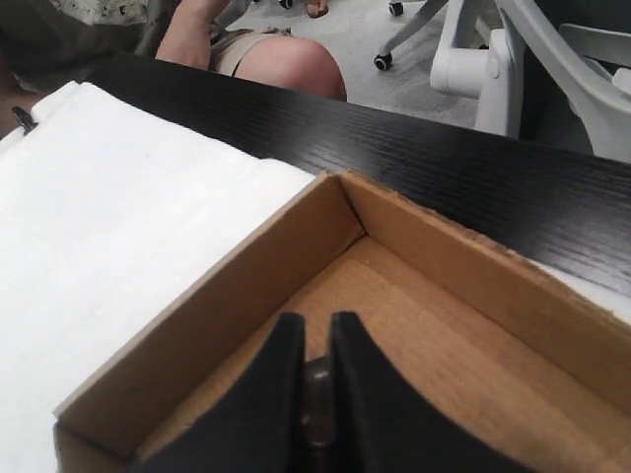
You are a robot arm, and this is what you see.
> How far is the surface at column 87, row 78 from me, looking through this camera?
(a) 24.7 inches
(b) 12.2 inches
a
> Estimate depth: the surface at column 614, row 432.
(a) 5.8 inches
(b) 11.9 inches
a
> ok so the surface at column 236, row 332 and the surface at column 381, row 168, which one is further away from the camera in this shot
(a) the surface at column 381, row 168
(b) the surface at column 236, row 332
a
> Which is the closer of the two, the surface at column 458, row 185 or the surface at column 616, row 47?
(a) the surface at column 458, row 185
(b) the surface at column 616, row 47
a
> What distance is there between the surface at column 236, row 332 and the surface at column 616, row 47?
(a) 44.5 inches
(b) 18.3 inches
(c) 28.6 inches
b
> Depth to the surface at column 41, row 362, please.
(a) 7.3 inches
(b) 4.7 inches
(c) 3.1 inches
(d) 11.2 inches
d
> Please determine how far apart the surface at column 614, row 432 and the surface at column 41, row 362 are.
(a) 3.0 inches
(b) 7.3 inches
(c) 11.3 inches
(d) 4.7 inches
c
